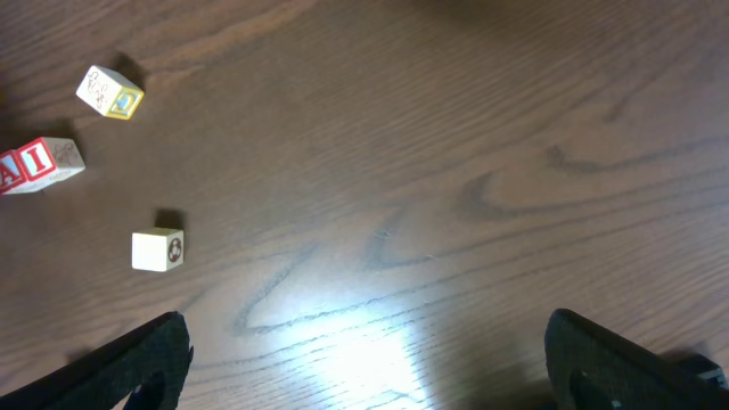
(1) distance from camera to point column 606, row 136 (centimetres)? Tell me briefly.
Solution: Looks like 29.3 cm.
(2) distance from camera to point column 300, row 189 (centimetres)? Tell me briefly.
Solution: 32.1 cm, roughly.
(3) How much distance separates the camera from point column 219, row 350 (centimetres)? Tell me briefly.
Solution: 34.4 cm, roughly.
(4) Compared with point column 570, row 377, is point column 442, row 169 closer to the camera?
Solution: No
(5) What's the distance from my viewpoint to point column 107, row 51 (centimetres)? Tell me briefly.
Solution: Maybe 32.4 cm.
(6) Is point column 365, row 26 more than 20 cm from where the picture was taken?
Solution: Yes
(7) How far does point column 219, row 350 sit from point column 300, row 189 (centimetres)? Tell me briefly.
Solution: Just about 17.1 cm.
